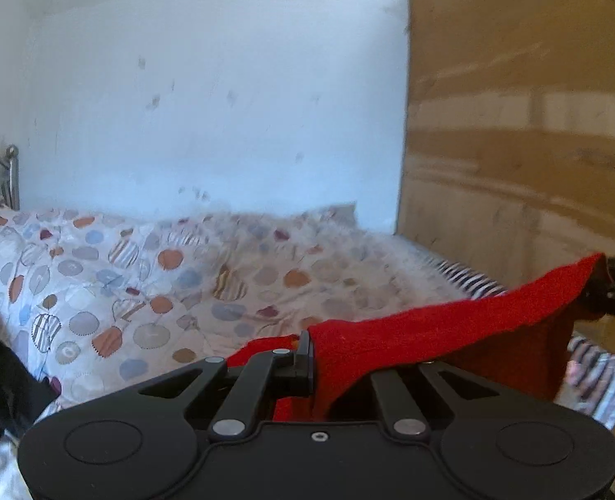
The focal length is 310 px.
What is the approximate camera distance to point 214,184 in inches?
59.47

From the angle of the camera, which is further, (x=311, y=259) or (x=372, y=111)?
(x=372, y=111)

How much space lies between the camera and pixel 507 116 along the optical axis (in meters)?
0.94

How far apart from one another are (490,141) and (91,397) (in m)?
1.44

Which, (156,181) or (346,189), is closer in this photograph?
(156,181)

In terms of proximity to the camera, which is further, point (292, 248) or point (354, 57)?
point (354, 57)

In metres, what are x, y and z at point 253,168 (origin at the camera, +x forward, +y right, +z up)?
(1.541, -0.278, 0.420)

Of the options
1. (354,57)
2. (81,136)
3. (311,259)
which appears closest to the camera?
(311,259)

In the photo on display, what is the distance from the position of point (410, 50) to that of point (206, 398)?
2.00 metres

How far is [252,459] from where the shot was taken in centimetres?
4.9

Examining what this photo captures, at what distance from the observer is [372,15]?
1429 millimetres

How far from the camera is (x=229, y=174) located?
1.52m

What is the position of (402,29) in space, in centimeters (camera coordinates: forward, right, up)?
(148.7, 56.8, 138.1)

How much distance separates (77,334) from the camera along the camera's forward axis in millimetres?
410

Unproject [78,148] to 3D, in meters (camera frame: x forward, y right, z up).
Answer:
(1.244, -1.223, 0.555)

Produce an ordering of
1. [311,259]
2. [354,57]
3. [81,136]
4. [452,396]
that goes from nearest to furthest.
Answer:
[452,396] < [311,259] < [81,136] < [354,57]

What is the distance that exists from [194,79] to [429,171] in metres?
1.30

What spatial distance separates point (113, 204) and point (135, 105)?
53.2 cm

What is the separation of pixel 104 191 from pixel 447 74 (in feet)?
6.06

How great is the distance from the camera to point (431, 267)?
0.86 meters

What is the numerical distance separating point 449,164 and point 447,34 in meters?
0.72

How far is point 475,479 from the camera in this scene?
3.7cm

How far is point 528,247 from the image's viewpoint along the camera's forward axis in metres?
0.90
